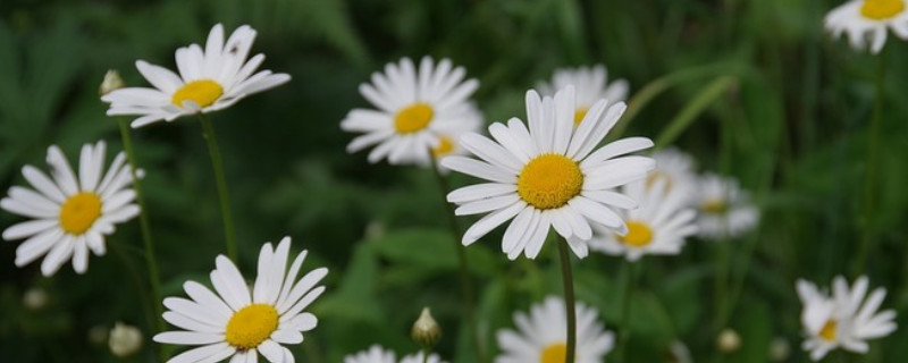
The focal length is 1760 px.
I need to know which is nearer the camera, the thin green stalk at (872, 169) or the yellow pollen disc at (549, 182).
The yellow pollen disc
Looking at the thin green stalk at (872, 169), how wide is it?
0.3 cm
With the gripper opened to 3.1 cm, will the white daisy flower at (548, 175) fit between the fingers?
No
will need to grip the yellow pollen disc at (549, 182), how wide is it
1.5 cm
What is the distance between the yellow pollen disc at (549, 182) and the thin green stalk at (872, 169), measured point to point?
15.1 cm
